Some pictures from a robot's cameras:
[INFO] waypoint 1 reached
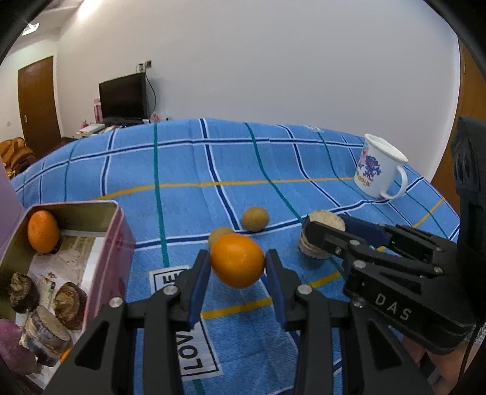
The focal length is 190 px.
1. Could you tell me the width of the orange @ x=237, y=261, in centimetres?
3.4 cm.
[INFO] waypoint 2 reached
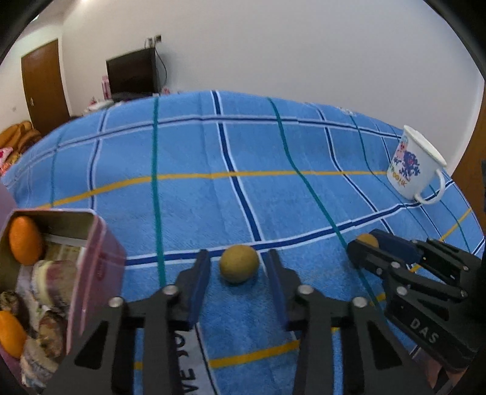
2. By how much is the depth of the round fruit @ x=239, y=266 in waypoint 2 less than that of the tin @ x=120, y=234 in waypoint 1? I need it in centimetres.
2.3 cm.
